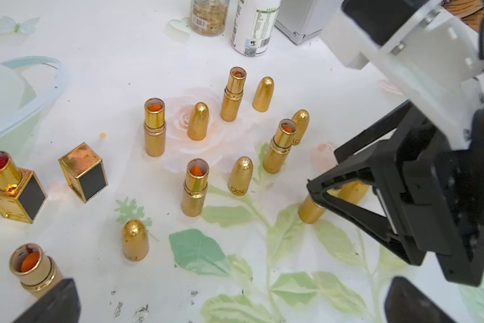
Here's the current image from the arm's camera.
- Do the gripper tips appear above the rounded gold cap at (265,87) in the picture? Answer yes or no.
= No.
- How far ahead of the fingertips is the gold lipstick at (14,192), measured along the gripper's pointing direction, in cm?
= 11.1
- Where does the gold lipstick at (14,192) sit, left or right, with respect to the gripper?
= left
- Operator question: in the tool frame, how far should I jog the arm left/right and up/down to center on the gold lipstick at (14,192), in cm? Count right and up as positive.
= (-15.4, -5.3)
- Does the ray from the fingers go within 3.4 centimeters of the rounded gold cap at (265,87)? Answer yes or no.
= No.
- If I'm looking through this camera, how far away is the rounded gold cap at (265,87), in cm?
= 34.0
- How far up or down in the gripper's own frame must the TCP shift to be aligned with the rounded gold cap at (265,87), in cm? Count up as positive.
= -3.6
